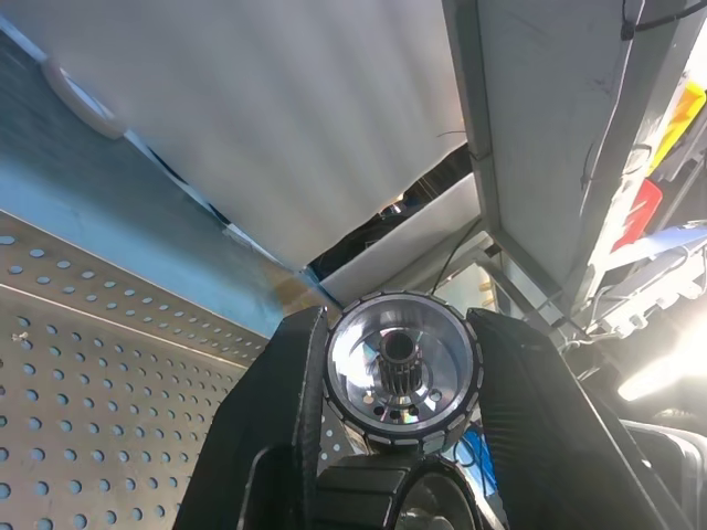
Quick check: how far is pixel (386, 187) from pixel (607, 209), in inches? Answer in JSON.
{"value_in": 17.4}
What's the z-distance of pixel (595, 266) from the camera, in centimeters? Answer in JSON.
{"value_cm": 64.2}
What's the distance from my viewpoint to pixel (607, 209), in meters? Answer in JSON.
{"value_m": 0.452}
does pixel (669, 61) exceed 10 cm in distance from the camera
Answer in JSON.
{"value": true}
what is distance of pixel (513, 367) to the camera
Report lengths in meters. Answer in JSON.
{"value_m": 0.076}
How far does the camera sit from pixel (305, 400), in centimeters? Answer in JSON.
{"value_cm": 6.8}
